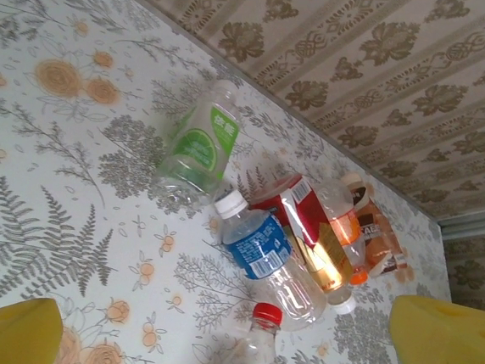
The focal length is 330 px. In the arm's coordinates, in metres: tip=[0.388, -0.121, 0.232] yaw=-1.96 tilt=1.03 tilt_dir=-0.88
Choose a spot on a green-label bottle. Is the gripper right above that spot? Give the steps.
Green-label bottle: at (198, 149)
Spot straight below the gripper: (50, 324)
Offset right in the picture ≈ 0.091 m
Offset up in the picture ≈ 0.155 m
Picture right, in the arm's axes = (cos(yaw), sin(yaw)) = (cos(-1.96), sin(-1.96)) = (-0.379, -0.925)
Picture up, in the arm's axes = (-sin(yaw), cos(yaw)) = (0.925, -0.379)
Move = offset right × picture right + offset up × picture up = 0.091 × (-0.379, -0.925) + 0.155 × (0.925, -0.379) = (0.109, -0.143) m
Target = tip + move = (0.388, -0.121) + (0.109, -0.143) = (0.497, -0.264) m
Length of the move = √(0.109² + (-0.143)²) = 0.180 m
Lined up (within 0.02 m)? 0.180 ≥ 0.02, so no
